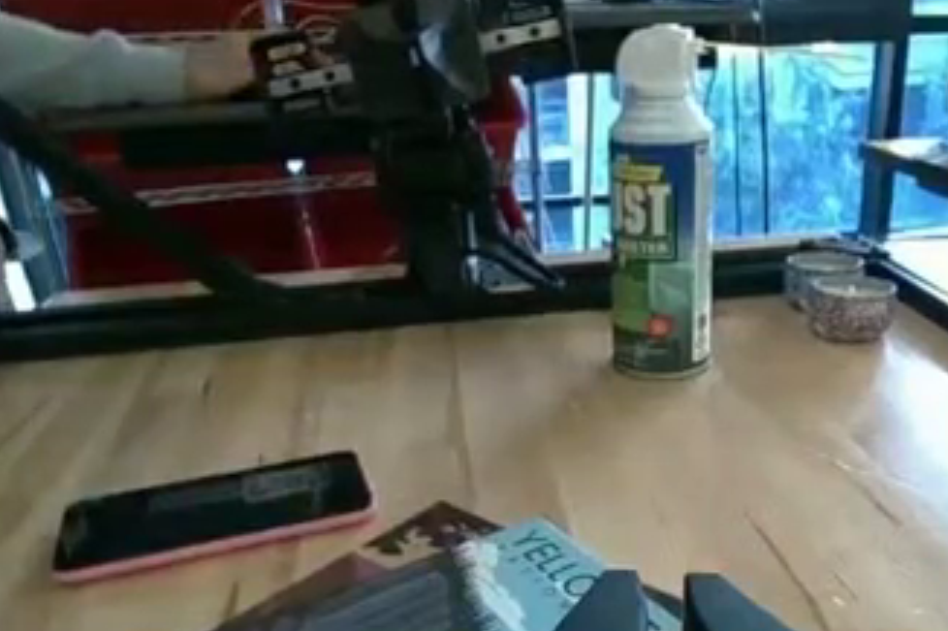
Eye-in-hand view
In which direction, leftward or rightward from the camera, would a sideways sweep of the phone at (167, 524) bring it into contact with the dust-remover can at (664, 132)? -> rightward
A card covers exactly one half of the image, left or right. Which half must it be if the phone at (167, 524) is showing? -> right
